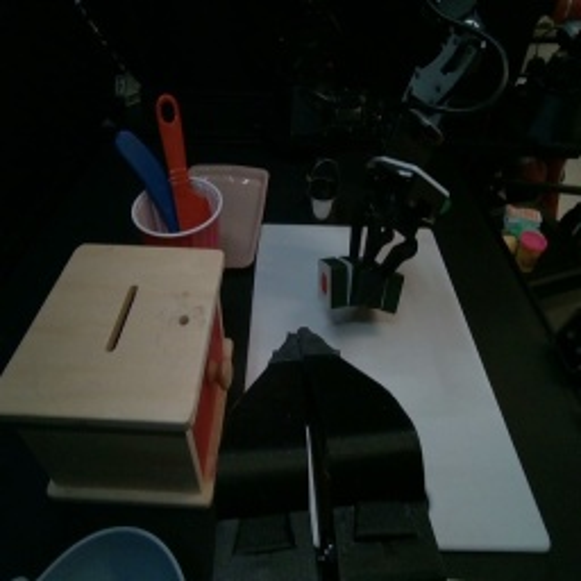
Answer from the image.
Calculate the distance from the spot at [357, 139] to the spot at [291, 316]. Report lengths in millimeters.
392 millimetres
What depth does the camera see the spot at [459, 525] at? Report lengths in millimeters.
299 millimetres
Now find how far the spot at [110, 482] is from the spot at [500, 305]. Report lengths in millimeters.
476 millimetres
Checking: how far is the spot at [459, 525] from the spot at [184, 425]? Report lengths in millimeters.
240 millimetres
